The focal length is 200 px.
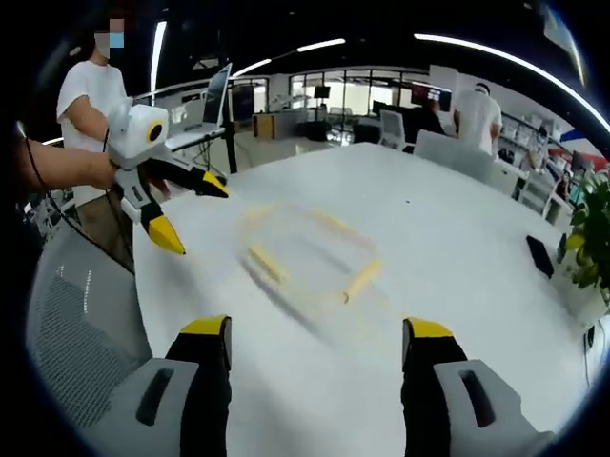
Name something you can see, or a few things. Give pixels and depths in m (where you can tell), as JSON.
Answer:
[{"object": "container", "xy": [311, 257], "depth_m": 0.315}, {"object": "table", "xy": [457, 218], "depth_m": 0.421}, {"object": "grey mesh chair", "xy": [82, 324]}]

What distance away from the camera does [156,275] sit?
266mm

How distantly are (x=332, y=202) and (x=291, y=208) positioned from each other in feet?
0.312

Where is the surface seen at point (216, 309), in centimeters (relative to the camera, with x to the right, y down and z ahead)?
(-12.7, 10.3, 23.0)

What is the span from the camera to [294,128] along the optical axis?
465.9cm

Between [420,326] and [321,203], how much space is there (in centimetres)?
39.0

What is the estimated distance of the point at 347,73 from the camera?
14.902 ft

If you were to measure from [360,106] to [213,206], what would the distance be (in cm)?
591.3

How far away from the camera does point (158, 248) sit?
319 millimetres

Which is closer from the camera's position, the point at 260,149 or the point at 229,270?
the point at 229,270

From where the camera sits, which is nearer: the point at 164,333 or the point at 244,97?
the point at 164,333

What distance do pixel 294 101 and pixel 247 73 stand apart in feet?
6.477

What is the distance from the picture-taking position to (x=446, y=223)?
402mm

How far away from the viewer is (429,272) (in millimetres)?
283

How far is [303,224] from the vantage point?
389mm

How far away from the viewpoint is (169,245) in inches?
6.83

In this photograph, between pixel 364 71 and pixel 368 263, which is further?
pixel 364 71

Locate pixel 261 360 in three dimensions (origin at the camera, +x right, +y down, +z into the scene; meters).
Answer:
(-0.056, 0.140, 0.182)
